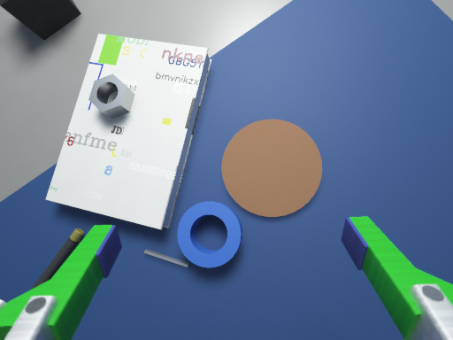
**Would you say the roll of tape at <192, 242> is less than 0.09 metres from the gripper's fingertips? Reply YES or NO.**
NO.

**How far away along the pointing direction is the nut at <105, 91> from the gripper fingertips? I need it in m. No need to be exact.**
0.17 metres more.

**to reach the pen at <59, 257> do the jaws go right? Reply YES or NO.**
NO.

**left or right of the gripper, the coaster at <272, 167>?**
From what I can see, right.

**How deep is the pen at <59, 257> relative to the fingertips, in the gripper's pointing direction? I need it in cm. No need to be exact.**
Approximately 10 centimetres.

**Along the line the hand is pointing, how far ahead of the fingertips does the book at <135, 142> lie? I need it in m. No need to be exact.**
Estimated 0.15 metres.

